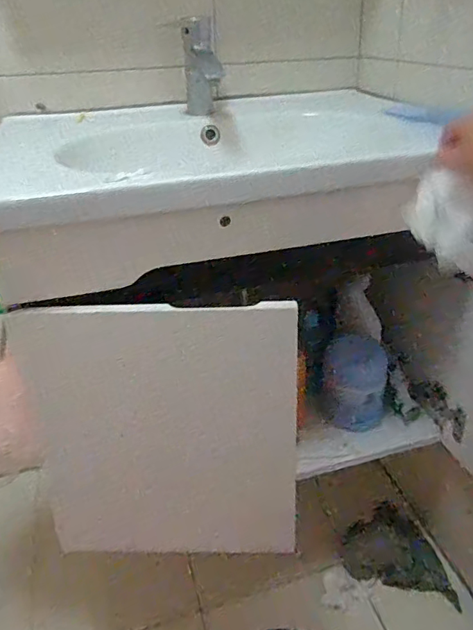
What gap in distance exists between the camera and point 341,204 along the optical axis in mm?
561

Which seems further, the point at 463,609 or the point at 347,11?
the point at 463,609

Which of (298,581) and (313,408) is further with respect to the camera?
(298,581)

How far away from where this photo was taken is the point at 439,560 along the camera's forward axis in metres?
1.04

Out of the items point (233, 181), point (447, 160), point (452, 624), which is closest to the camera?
point (447, 160)

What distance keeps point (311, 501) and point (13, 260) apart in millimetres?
796

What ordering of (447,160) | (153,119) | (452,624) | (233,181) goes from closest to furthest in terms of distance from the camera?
(447,160), (233,181), (153,119), (452,624)

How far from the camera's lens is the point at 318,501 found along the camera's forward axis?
107.0cm

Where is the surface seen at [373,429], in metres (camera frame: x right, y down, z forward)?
(0.226, 0.181, 0.881)

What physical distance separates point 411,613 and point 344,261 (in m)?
0.63

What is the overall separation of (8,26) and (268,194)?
0.56 metres

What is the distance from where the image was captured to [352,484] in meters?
1.10

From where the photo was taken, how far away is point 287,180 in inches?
21.49

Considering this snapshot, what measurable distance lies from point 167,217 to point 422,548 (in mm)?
862

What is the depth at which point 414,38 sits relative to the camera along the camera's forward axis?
79.0cm

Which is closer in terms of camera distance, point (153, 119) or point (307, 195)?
point (307, 195)

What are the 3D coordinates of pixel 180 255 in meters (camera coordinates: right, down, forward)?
(-0.064, -0.071, 0.565)

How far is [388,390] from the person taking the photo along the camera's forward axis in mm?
904

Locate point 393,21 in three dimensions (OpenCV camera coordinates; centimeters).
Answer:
(27.6, -51.5, 81.3)

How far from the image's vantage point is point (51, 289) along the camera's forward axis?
1.739 ft

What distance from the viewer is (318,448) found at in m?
0.85

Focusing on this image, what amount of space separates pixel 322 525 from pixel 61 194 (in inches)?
33.26

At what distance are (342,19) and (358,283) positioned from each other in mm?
496
